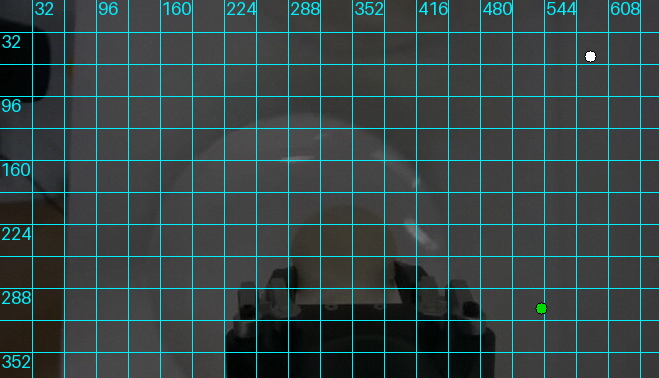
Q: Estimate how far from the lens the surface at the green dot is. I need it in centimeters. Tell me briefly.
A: Its depth is about 45.6 centimeters.
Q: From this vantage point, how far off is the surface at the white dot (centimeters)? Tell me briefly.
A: 49.2 centimeters, roughly.
